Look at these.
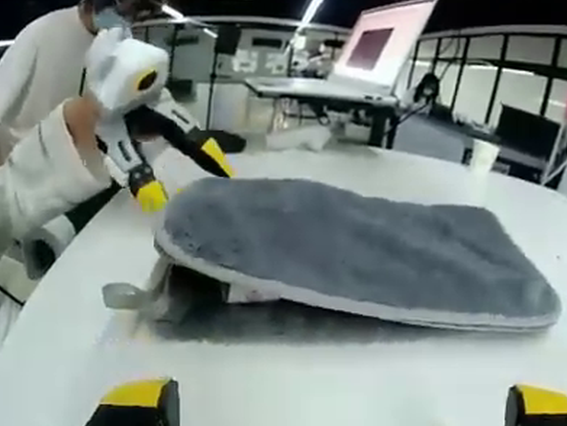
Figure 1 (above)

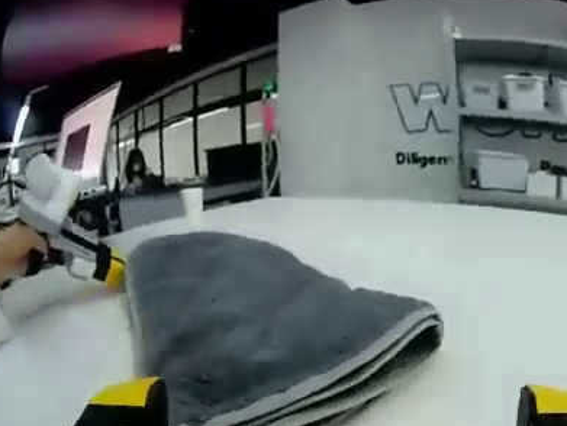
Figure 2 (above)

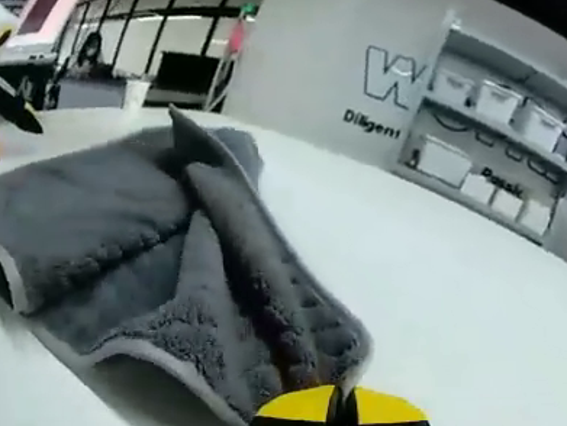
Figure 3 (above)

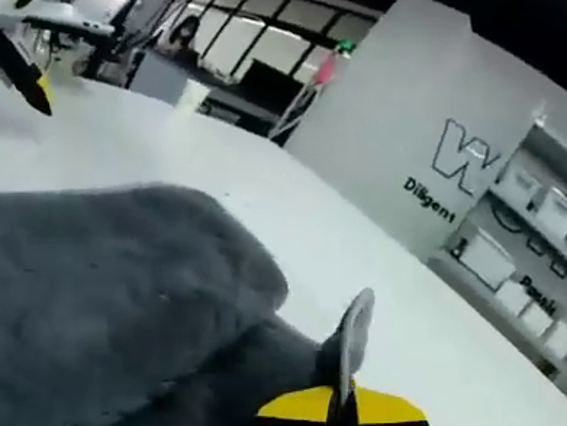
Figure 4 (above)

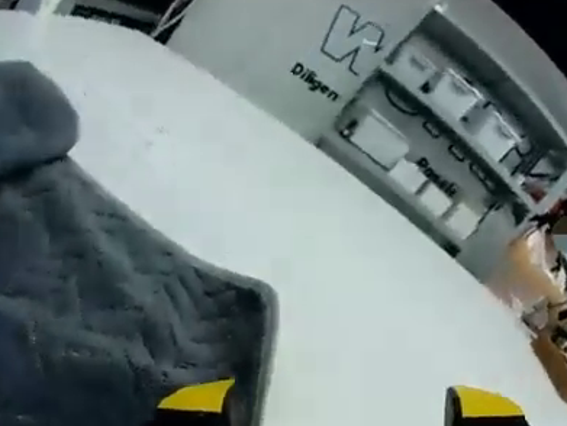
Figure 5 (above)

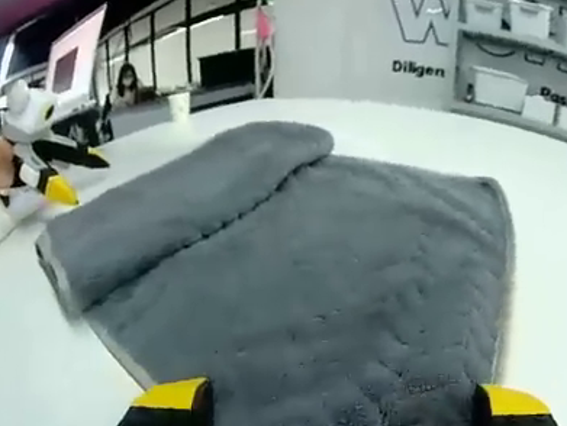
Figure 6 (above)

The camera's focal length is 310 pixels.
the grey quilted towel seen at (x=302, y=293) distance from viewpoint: 6 inches
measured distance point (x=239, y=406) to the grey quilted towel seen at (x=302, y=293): 3 inches
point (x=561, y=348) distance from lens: 4 inches
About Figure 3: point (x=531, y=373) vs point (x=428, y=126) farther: point (x=428, y=126)
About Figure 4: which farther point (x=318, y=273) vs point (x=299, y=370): point (x=318, y=273)
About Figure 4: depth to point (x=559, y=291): 66 inches
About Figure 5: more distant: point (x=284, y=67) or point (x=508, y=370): point (x=284, y=67)
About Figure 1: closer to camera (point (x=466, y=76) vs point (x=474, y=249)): point (x=474, y=249)
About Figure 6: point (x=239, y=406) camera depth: 4 inches
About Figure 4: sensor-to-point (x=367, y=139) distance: 103 inches
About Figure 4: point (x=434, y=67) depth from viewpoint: 90 inches
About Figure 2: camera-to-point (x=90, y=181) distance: 24 inches
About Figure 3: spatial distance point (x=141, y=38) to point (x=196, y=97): 103 inches
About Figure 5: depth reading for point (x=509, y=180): 64 inches
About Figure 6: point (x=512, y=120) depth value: 62 inches
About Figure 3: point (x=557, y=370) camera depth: 6 inches
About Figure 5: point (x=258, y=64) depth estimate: 95 inches
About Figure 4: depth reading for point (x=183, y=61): 99 inches
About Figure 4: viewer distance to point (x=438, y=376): 12 inches
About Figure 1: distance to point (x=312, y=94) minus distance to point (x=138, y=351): 14 inches
